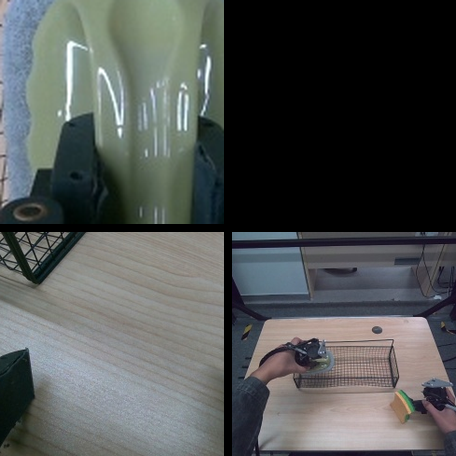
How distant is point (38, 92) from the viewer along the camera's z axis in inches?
4.42

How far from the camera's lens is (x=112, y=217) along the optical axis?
0.087 m

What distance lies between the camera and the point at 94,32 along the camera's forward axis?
0.088m

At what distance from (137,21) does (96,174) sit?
34mm

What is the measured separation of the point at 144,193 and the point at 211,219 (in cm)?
1.5

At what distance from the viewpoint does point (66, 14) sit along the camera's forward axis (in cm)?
9.8

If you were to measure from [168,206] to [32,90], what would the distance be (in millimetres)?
52

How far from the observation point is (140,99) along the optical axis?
86mm

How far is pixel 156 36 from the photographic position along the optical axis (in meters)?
0.088

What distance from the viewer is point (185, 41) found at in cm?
8.7

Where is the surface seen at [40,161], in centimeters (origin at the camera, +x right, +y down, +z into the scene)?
(-2.1, 1.5, 11.9)

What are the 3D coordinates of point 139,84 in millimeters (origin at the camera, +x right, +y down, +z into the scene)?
(6, -6, 86)

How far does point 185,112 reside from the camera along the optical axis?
8.6cm

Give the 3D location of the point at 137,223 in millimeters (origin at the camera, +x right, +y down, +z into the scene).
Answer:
(5, 24, 86)

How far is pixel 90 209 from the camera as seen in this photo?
7.6 centimetres

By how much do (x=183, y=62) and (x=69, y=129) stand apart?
0.030m

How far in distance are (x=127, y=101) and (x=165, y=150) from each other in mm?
13
